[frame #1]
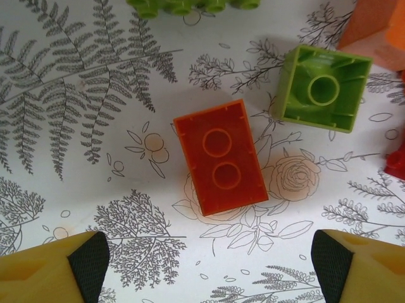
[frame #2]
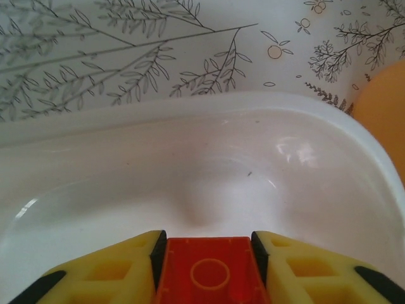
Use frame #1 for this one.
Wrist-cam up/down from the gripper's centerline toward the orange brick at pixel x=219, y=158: Up
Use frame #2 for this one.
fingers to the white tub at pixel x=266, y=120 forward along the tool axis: 53 mm
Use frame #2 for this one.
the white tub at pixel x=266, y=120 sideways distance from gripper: Right: 30 mm
